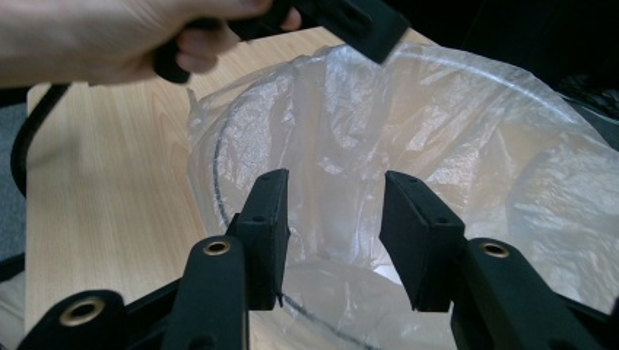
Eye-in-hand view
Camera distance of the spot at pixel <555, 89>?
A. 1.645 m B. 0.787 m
A. 1.645 m
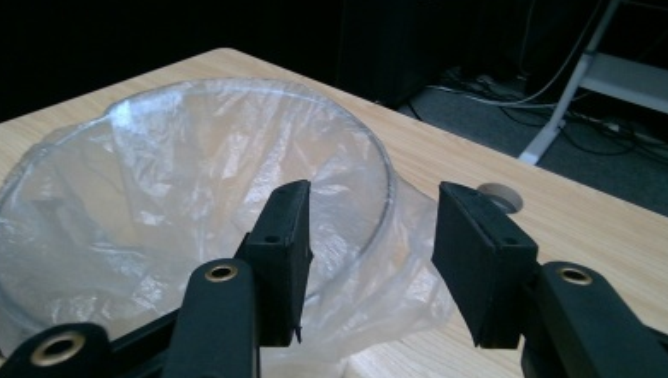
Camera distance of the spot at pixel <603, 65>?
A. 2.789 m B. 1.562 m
B. 1.562 m
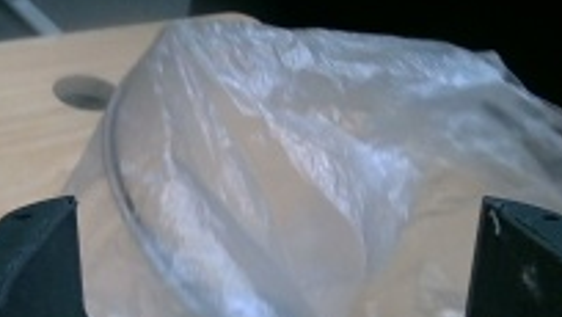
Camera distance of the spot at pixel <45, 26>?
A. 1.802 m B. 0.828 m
A. 1.802 m
